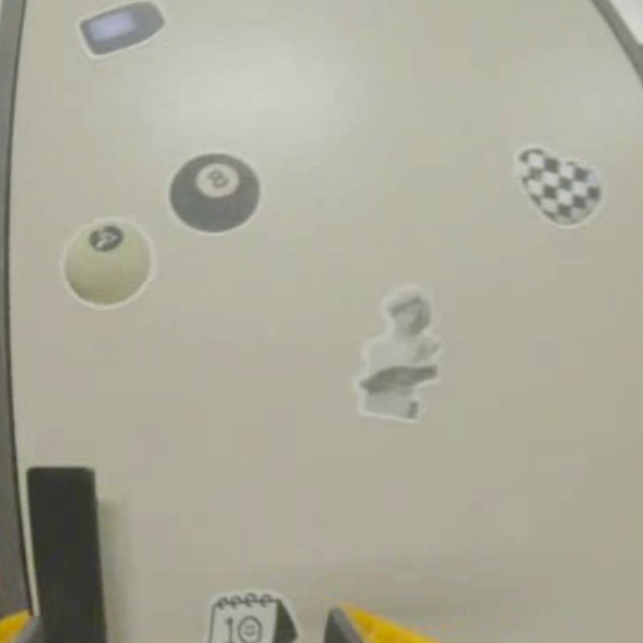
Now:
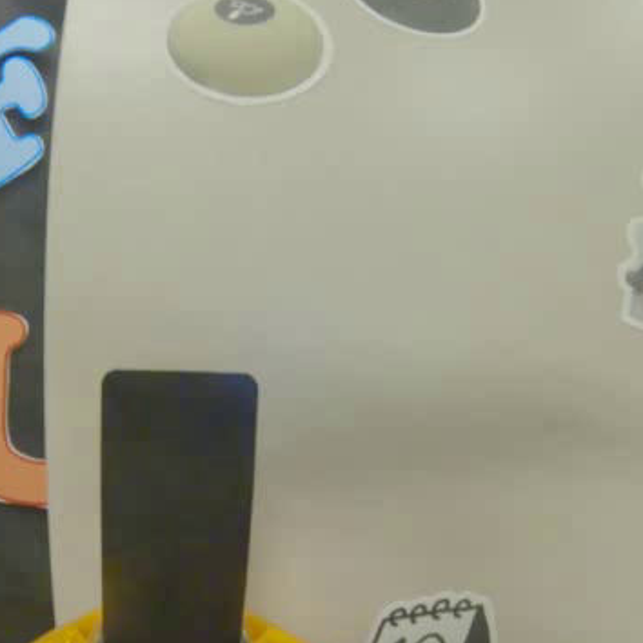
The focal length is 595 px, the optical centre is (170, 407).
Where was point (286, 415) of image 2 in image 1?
[126, 510]
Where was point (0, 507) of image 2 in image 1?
out of view
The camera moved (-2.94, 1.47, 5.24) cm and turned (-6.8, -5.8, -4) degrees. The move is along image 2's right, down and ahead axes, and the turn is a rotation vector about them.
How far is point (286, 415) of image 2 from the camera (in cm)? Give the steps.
In image 1: (126, 510)
Lens distortion: too large to triangulate
Estimated depth ≈ 16.8 cm
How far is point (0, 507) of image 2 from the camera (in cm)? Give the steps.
In image 1: out of view, so can't triangulate
Estimated depth ≈ 80.3 cm
